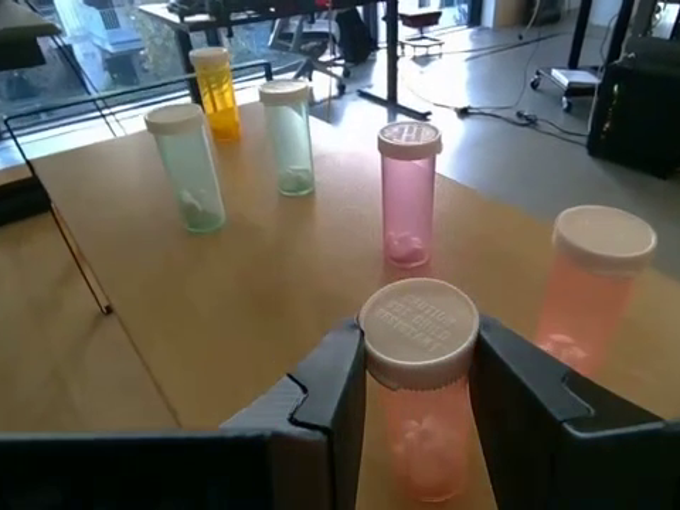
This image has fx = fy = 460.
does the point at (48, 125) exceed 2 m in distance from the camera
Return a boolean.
True
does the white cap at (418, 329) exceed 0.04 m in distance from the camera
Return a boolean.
True
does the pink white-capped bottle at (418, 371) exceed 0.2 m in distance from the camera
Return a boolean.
False
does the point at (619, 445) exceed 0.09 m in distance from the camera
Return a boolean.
False
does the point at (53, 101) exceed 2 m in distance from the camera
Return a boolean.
True
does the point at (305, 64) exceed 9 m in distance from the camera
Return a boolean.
False
